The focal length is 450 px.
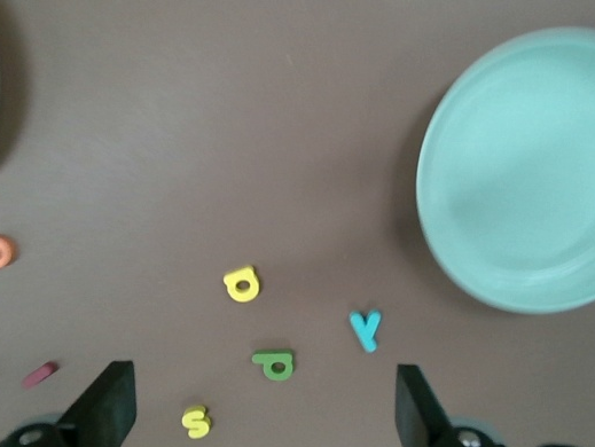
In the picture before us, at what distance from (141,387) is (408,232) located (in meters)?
0.25

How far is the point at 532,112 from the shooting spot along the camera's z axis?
325 mm

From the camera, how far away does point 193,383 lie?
1.210 feet

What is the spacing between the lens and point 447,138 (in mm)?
325

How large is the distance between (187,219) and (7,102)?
6.18 inches

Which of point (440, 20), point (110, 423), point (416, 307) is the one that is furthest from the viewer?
point (416, 307)

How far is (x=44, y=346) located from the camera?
36.1cm

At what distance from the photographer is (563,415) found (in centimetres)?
37.9

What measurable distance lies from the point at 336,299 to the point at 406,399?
8.87 inches

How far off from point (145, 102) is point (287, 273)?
168mm

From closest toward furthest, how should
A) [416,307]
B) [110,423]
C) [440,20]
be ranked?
[110,423] → [440,20] → [416,307]

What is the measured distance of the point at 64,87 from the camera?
0.32 m

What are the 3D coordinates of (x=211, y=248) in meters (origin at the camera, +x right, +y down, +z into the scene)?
(-0.067, 0.019, 0.347)

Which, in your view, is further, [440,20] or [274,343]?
[274,343]

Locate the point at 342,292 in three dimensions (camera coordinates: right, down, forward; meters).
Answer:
(0.036, 0.055, 0.355)

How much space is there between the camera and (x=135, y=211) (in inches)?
13.41

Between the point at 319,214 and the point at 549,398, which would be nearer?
the point at 319,214

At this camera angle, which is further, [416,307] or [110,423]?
[416,307]

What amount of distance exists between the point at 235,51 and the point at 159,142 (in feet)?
0.29

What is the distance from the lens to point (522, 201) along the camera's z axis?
33.8 centimetres

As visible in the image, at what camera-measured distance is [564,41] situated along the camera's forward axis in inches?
11.83

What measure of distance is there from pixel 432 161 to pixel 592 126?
4.93 inches

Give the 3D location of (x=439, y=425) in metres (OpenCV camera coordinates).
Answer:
(0.037, 0.052, 0.115)
